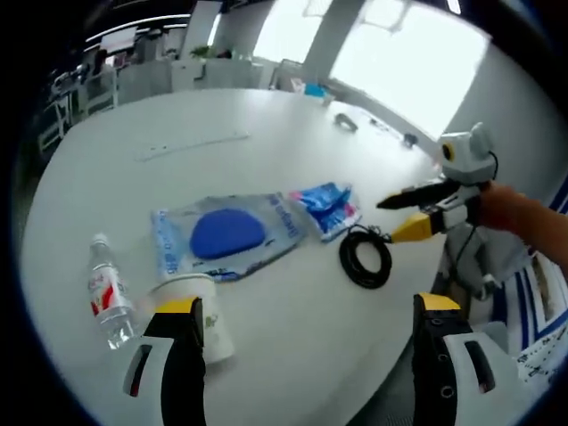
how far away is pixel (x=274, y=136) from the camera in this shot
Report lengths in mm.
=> About 522 millimeters.
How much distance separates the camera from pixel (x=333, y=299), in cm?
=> About 23.6 centimeters.
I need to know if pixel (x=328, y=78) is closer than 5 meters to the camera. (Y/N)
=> Y.
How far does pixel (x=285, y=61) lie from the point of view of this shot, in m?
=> About 1.409 meters.
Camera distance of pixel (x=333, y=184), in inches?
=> About 15.8 inches.
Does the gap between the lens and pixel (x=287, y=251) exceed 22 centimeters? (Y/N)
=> Y.
